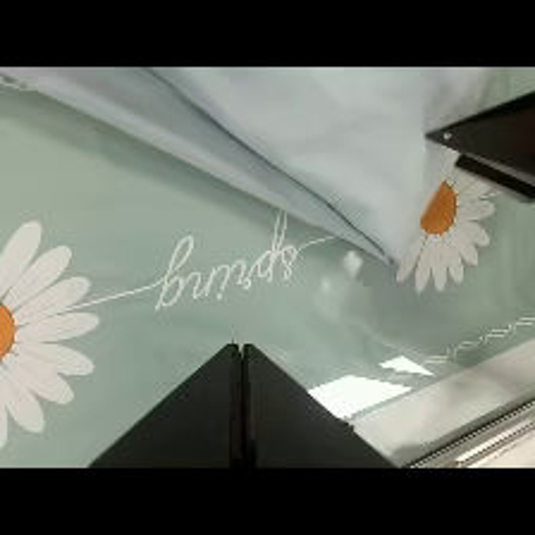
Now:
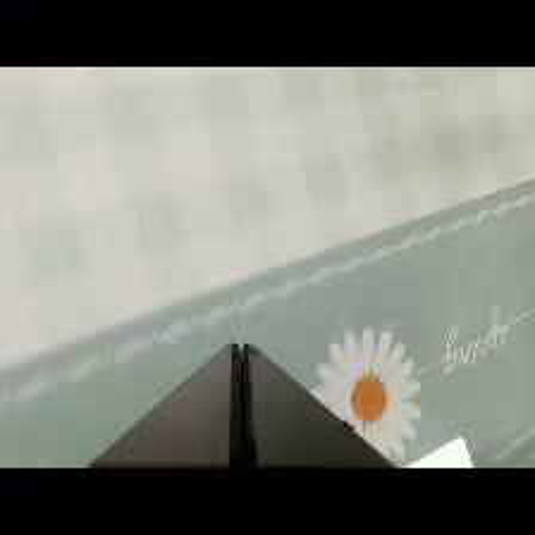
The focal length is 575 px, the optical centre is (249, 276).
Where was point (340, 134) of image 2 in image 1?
out of view
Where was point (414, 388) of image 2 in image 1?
[483, 212]
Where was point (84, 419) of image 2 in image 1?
[99, 150]
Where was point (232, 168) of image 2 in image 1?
out of view
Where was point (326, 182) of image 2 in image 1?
out of view
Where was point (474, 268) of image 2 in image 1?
out of view
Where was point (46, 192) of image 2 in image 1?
out of view
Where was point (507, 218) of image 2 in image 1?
out of view
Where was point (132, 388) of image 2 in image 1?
[163, 125]
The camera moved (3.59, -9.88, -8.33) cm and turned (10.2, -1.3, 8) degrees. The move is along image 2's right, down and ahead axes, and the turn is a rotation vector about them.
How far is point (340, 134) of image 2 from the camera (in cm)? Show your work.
Same point in image 1: out of view, so can't triangulate
Depth by eye ≈ 50.7 cm
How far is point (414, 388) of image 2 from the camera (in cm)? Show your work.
Same point in image 1: (483, 212)
Lens distortion: small
Without the rotation = (483, 212) rotated by (-10.2, 1.3, -8) degrees = (492, 281)
Parallax in y = 281 - 388 = -107 px
Pixels from centre = 281 - 276 = 5 px
Depth = (focal length · move down - pixels from centre · move ahead) / parallax = (575 · (-9.88) - 5 · (-8.33)) / (-107) = (-5681 - (-41.65)) / (-107) = -5639.35 / (-107) = 52.7 cm
